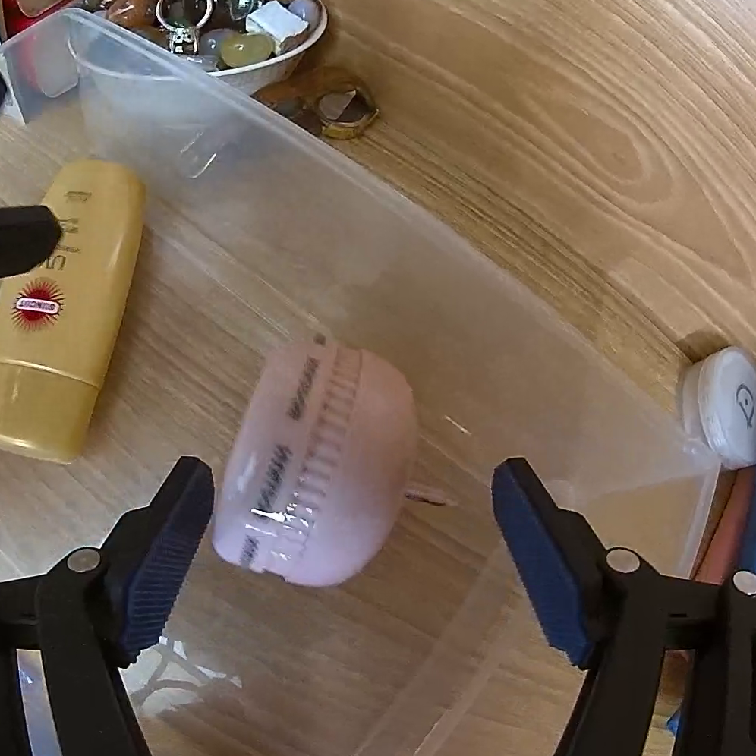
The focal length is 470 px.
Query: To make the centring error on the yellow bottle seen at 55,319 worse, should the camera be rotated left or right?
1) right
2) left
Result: 1
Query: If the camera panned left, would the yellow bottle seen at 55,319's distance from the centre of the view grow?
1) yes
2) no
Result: 2
